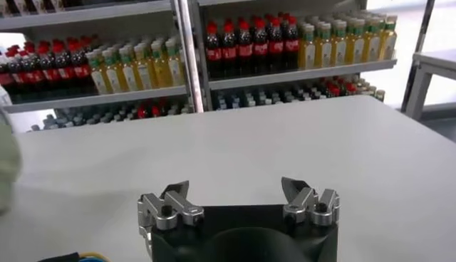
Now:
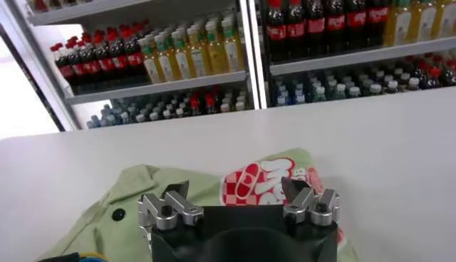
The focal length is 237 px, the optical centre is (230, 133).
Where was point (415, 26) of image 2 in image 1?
[318, 56]
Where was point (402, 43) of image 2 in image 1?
[311, 68]
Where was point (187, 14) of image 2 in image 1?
[135, 32]
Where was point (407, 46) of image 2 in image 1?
[315, 70]
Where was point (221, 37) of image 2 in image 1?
[166, 55]
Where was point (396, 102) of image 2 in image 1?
[282, 109]
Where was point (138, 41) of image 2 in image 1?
[86, 54]
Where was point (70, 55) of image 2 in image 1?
[11, 64]
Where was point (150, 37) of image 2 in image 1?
[98, 51]
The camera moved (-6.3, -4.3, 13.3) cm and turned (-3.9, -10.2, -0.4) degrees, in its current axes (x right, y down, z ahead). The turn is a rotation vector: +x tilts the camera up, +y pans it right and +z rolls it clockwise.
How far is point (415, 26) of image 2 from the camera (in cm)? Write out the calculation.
Match in image 1: (318, 56)
Lens distortion: small
Corrected for the turn = (318, 56) rotated by (3.9, 10.2, 0.4) degrees = (374, 31)
Disparity in x = 374 - 415 = -41 px
Pixels from centre = 374 - 230 = 144 px
Depth = (focal length * move right - pixels from centre * move ahead) / disparity = (237 * (-6.3) - 144 * 13.3) / (-41) = (-1493.1 - 1915.2) / (-41) = -3408.3 / (-41) = 83.1 cm
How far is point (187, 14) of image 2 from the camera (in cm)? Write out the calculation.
Match in image 1: (135, 32)
Lens distortion: small
Corrected for the turn = (135, 32) rotated by (3.9, 10.2, 0.4) degrees = (180, 18)
Disparity in x = 180 - 187 = -7 px, too small to triangulate
Depth ~ 121.3 cm
